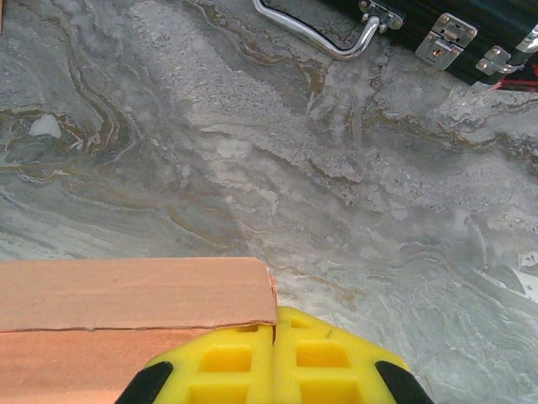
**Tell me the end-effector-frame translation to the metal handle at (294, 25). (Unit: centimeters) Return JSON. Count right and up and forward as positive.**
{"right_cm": 1.9, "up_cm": 8.8, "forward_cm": 22.1}

